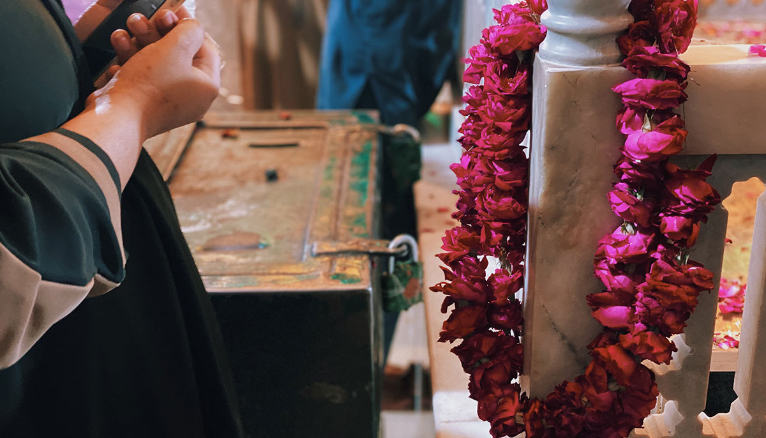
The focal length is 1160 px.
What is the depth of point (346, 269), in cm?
142.5
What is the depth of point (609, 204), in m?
1.054
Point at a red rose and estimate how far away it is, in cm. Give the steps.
Pixel: (652, 93)
Endpoints: (612, 89), (687, 96)
Span in pixels = √((687 − 612)² + (96 − 89)²) = 75 px
Physical span ≈ 6.3 cm
Depth = focal length × physical span / span in pixels = 1160 × 6.3 / 75 = 97.4 cm
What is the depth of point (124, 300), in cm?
99.7
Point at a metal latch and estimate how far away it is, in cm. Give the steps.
Pixel: (368, 247)
Endpoints: (311, 248), (417, 246)
Span in pixels = √((417 − 311)² + (248 − 246)²) = 106 px
Physical span ≈ 13.6 cm
Depth = focal length × physical span / span in pixels = 1160 × 13.6 / 106 = 148.8 cm
